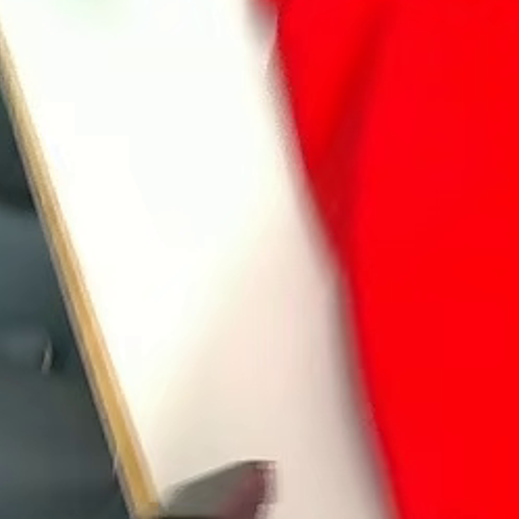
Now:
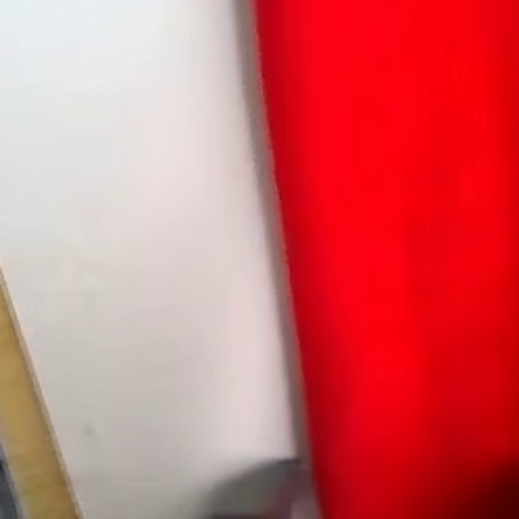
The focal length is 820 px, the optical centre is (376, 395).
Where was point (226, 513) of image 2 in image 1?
on the gripper
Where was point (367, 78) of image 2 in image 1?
out of view
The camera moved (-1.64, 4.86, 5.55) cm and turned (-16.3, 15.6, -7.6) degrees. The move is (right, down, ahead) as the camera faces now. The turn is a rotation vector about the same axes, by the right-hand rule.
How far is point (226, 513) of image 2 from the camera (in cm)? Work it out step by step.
Match in image 1: it moves with the camera, so can't triangulate
Depth ≈ 8.2 cm
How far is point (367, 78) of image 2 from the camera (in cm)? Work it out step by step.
Match in image 1: out of view, so can't triangulate
Depth ≈ 10.1 cm
